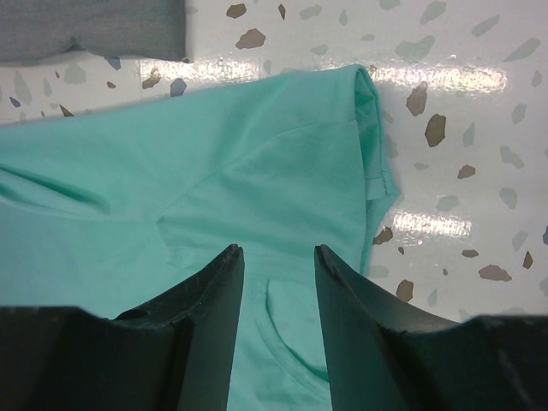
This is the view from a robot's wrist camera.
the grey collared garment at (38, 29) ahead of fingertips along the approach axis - 17.1 centimeters
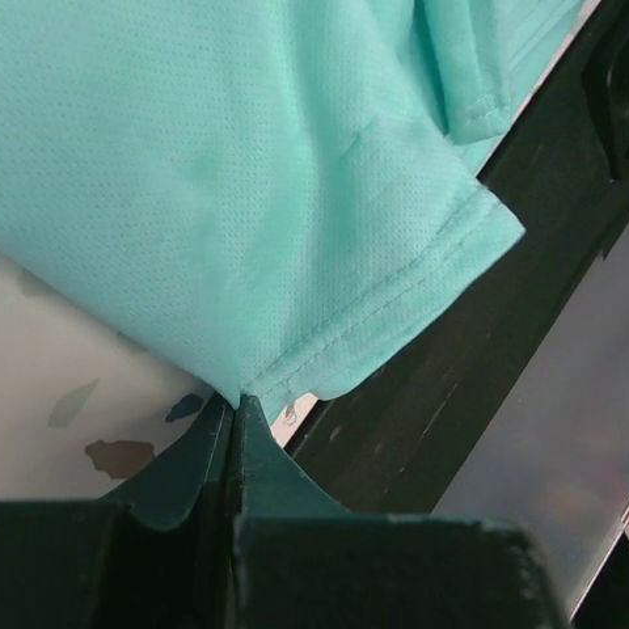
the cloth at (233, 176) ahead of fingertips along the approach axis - 2.4 centimeters
